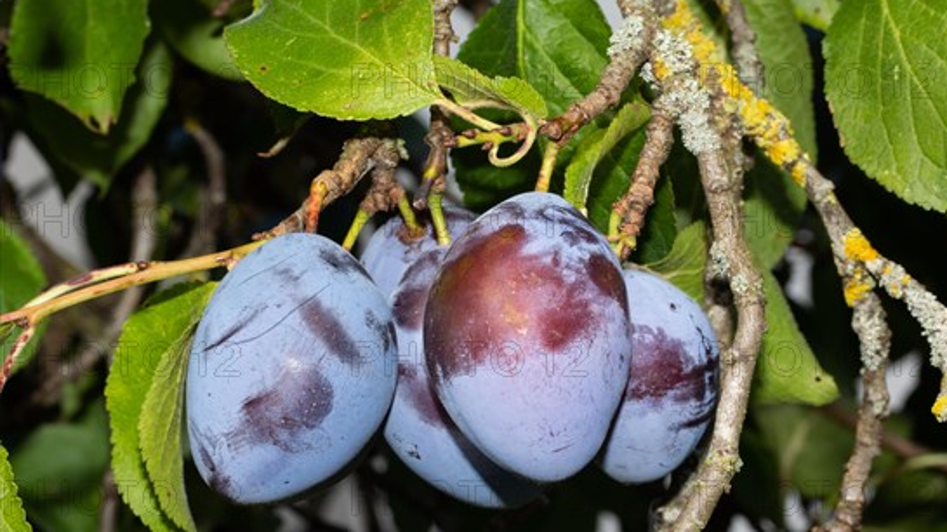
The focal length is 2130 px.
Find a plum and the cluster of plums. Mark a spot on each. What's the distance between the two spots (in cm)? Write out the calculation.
Plum: pixel (529, 336), depth ≈ 34.9 cm
Cluster of plums: pixel (447, 360), depth ≈ 35.5 cm
Gap across the image ≈ 1.4 cm
Depth gap = 35.5 - 34.9 = 0.6 cm
Total distance = √(gap across the image² + depth gap²) = √(1.4² + 0.6²) = 1.5 cm
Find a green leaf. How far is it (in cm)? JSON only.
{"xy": [916, 79], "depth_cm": 41.5}
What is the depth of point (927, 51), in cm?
41.6
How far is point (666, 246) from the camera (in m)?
0.413
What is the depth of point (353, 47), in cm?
38.3
